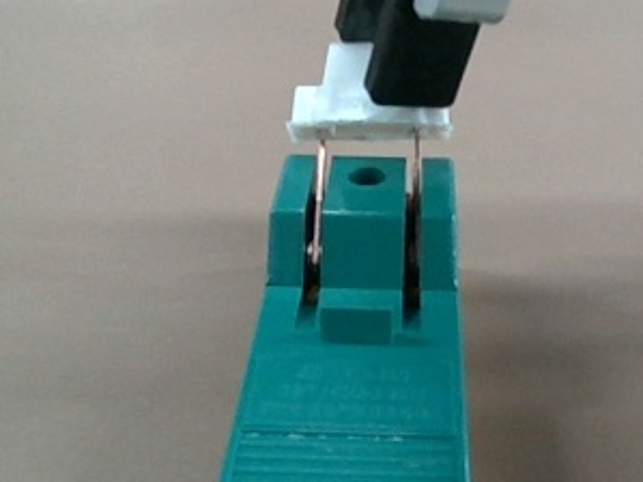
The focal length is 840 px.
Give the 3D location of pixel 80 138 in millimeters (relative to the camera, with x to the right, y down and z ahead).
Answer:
(-87, -38, 313)

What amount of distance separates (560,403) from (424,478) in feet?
0.214

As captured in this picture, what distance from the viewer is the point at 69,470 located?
0.181 m

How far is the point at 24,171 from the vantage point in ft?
0.962

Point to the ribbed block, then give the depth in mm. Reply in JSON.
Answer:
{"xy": [349, 422], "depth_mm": 146}

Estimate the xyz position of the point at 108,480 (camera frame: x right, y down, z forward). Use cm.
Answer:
(-4.4, 5.0, 17.7)

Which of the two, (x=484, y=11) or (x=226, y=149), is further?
(x=226, y=149)

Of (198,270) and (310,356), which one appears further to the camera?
(198,270)

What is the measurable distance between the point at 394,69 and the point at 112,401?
0.099m

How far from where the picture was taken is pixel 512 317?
0.706ft

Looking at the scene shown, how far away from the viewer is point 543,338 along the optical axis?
208 millimetres

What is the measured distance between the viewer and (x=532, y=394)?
0.191 meters

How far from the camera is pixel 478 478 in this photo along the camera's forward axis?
0.565ft

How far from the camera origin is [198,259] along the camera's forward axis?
9.58 inches

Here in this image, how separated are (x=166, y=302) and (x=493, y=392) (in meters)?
0.090

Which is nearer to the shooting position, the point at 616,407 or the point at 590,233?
the point at 616,407

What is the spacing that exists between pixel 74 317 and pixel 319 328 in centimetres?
8.8

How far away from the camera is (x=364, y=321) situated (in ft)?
0.534
